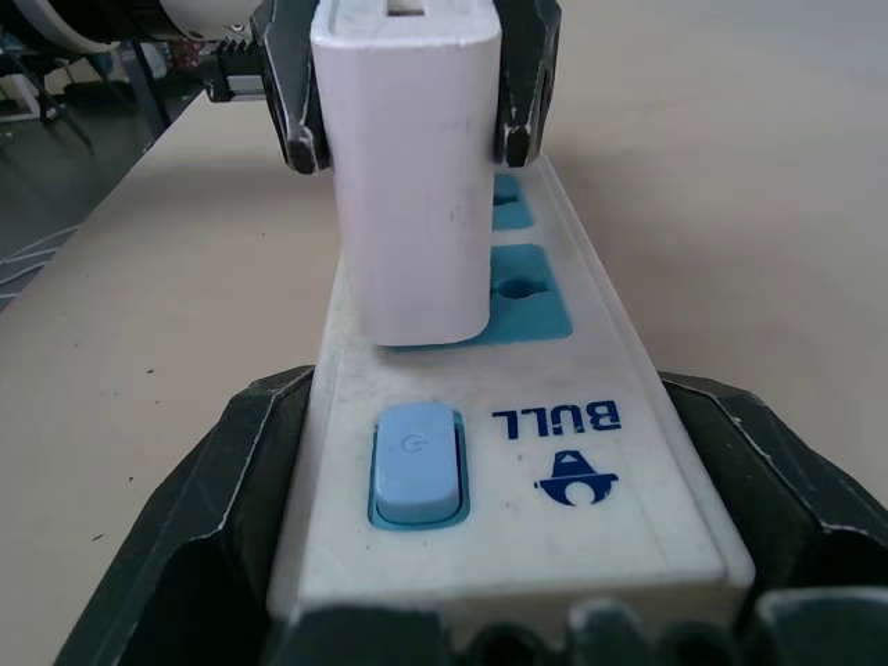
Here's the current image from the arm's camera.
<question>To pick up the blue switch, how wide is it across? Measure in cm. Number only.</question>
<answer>1.2</answer>
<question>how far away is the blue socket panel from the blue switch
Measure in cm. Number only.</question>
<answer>4.8</answer>
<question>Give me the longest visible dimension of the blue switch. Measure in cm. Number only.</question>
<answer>1.7</answer>
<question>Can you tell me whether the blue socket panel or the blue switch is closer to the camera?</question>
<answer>blue switch</answer>
